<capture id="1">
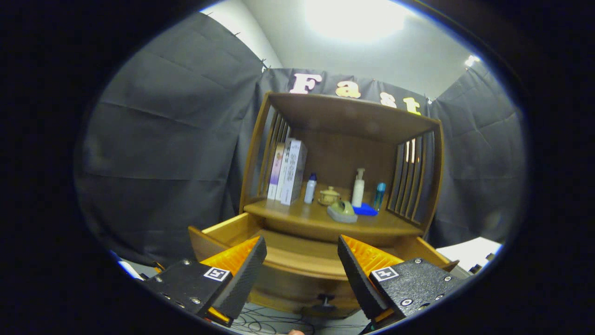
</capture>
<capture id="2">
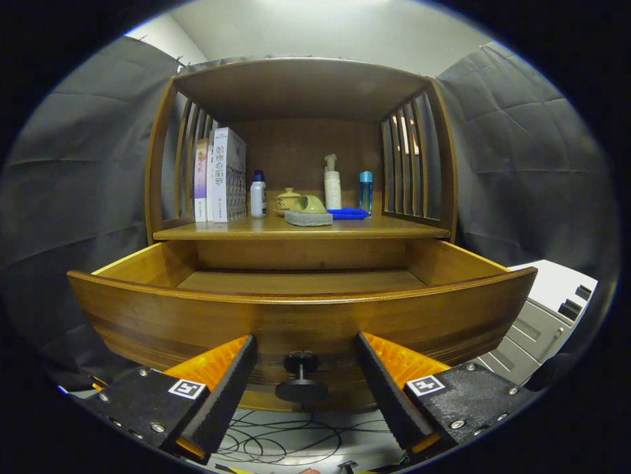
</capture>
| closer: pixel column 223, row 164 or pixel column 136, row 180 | pixel column 223, row 164 |
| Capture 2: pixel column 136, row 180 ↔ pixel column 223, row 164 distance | 68.9 centimetres |
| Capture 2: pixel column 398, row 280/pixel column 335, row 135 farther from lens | pixel column 335, row 135 |
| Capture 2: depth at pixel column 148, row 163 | 26.9 centimetres |
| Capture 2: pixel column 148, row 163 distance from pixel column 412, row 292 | 42.7 centimetres |
